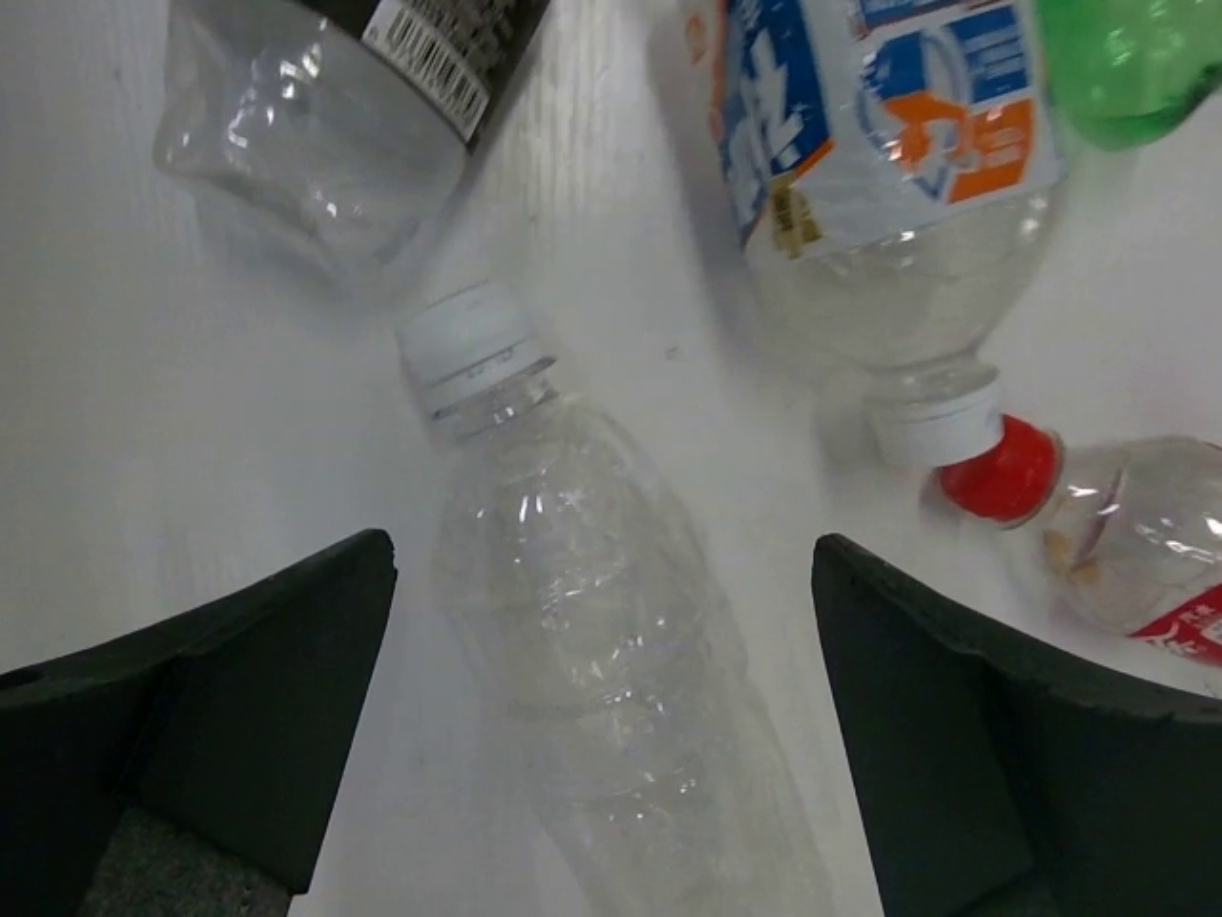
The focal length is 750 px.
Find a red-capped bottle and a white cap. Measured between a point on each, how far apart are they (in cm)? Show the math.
Red-capped bottle: pixel (1121, 520), depth ~ 20.7 cm
White cap: pixel (468, 342), depth ~ 16.9 cm
Gap across the image ~ 17.9 cm
Depth gap = 20.7 - 16.9 = 3.8 cm
Distance = sqrt(gap across the image**2 + depth gap**2) = sqrt(17.9**2 + 3.8**2) = 18.3 cm
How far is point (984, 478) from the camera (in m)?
0.209
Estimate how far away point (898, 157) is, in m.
0.146
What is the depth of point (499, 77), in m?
0.154
